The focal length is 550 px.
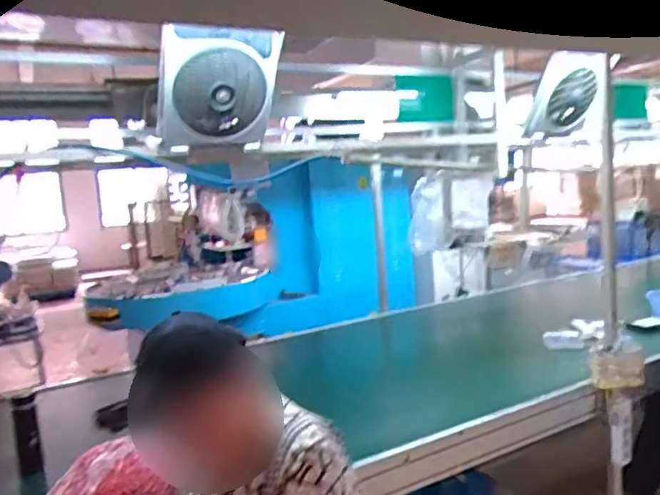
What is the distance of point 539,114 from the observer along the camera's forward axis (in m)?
2.317

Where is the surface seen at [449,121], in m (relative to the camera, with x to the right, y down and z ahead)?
(0.556, -0.585, 2.561)

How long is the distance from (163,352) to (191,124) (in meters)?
0.983

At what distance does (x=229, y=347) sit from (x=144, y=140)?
138.1cm

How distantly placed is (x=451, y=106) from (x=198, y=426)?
6.556 feet

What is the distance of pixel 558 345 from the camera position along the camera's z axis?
2.464m

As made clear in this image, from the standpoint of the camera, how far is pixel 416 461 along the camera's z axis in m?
1.549

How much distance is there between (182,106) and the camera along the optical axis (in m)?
1.551

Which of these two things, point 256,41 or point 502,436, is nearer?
point 256,41

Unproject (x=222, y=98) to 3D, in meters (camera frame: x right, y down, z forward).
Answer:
(-0.306, -0.425, 1.566)

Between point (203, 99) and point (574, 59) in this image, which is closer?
point (203, 99)

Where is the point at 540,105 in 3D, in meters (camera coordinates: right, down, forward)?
(0.875, -0.591, 2.288)

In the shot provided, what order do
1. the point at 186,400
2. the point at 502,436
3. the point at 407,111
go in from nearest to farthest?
the point at 186,400
the point at 502,436
the point at 407,111

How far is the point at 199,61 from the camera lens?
1.481 m

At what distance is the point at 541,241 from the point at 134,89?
2000mm

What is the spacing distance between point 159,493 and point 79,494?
0.591 ft

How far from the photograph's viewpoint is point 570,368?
2.458 m

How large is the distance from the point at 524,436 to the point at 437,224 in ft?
3.830

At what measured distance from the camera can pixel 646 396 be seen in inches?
87.96

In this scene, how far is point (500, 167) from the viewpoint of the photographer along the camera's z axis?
230.6 centimetres

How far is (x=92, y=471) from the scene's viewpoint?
1310mm

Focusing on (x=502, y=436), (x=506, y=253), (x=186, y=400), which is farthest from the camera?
(x=506, y=253)

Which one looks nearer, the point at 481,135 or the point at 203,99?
the point at 203,99
